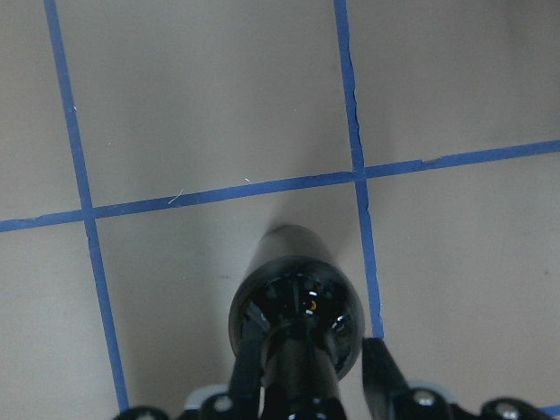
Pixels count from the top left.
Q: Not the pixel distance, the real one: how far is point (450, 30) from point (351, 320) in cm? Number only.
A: 26.9
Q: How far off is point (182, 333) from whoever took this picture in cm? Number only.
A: 38.2
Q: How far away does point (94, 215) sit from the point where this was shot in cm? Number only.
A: 37.3
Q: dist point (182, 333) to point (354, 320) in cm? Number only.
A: 22.0
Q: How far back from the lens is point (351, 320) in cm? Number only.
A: 21.0
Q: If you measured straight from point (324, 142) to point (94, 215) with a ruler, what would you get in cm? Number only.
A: 21.3
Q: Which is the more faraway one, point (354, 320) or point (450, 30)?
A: point (450, 30)
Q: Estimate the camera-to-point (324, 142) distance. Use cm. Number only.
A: 36.1
